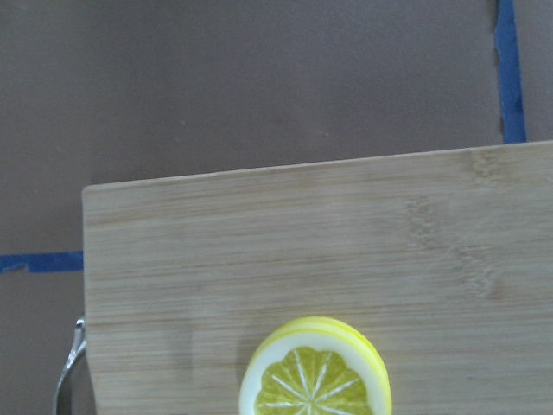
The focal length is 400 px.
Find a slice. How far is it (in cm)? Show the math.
Pixel: (315, 367)
Edges: (249, 366), (384, 366)
Apparent size = 384 - 249 = 135 px
Physical size ~ 5.5 cm
Distance from the camera = focal length * physical size / apparent size = 400 * 5.5 / 135 = 16.3 cm
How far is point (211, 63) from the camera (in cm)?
21.1
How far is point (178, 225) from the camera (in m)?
0.188
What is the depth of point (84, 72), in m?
0.218
